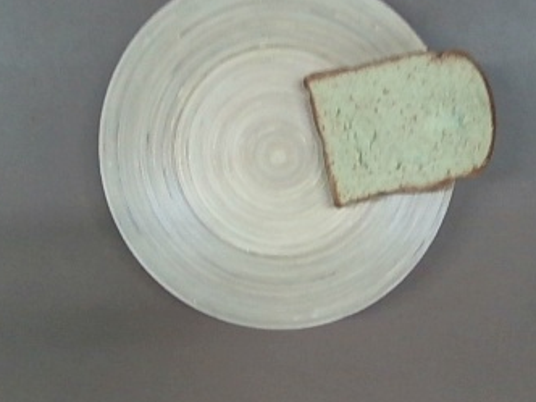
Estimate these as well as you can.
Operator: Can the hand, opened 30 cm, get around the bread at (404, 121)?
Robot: Yes.
